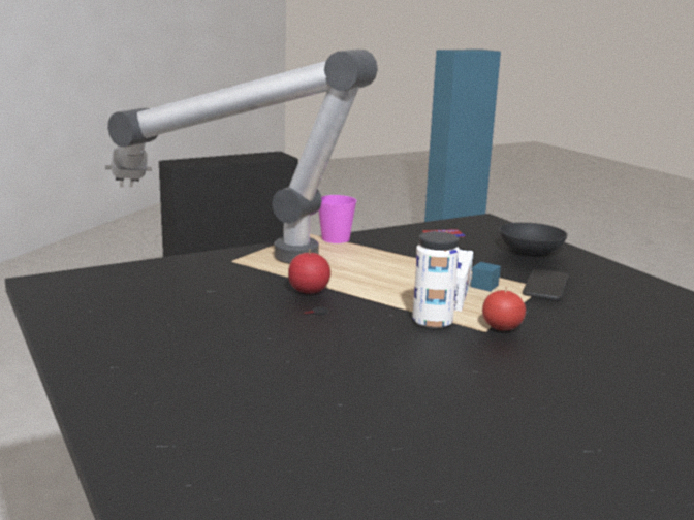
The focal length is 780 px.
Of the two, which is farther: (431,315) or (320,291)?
(320,291)

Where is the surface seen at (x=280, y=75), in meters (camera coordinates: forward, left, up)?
(1.453, 0.124, 0.343)

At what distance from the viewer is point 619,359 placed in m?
1.213

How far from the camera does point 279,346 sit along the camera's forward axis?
1212 millimetres

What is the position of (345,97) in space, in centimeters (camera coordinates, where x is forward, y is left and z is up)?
(143.7, 0.3, 29.8)

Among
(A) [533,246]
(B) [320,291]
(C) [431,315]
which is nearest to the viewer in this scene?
(C) [431,315]

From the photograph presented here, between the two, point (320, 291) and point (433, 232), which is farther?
point (320, 291)

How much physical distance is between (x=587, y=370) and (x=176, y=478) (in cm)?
62.7

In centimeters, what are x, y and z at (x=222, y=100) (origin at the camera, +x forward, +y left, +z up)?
(148.0, 23.7, 30.3)

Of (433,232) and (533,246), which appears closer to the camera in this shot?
(433,232)

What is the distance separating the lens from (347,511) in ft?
2.733

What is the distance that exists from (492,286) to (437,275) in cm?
24.1

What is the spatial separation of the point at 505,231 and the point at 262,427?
926 mm

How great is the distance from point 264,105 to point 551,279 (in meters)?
0.640

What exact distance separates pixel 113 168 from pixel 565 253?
39.17 inches

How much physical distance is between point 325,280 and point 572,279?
499 millimetres

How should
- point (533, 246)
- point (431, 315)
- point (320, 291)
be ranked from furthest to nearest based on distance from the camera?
point (533, 246), point (320, 291), point (431, 315)

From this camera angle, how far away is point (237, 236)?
2767 millimetres

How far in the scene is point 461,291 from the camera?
136.0 cm

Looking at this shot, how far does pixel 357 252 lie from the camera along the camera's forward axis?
1.663m

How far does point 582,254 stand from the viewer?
170.2 centimetres

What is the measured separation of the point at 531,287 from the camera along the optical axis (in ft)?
4.833

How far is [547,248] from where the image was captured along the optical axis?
164.7 cm
